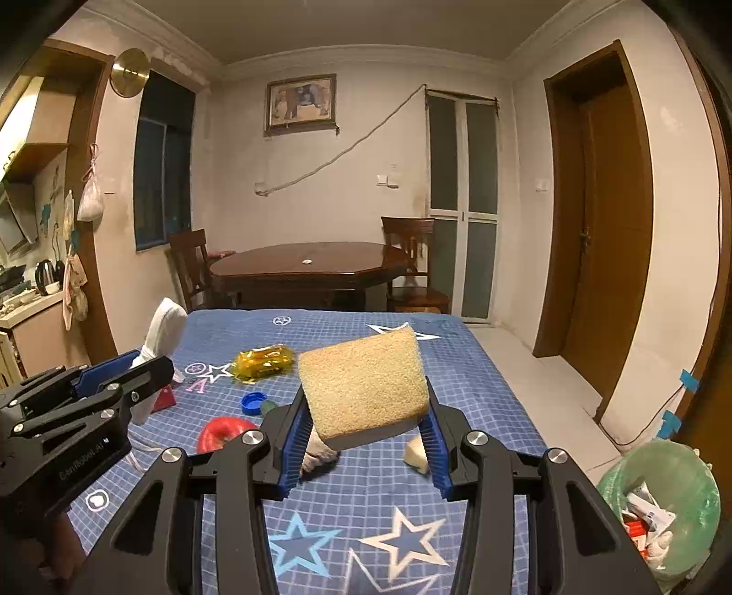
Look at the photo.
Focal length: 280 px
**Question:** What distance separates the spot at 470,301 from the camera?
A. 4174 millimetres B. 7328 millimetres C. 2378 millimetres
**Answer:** C.

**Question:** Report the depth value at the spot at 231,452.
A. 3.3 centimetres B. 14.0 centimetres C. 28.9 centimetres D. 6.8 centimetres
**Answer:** D.

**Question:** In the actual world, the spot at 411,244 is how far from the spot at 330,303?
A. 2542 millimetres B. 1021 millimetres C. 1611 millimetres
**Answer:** B.

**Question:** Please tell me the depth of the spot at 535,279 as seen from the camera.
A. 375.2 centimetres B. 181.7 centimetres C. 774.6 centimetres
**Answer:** B.

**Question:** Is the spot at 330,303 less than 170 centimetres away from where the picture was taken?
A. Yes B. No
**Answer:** A.

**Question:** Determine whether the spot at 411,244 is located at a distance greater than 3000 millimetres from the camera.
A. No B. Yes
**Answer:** A.

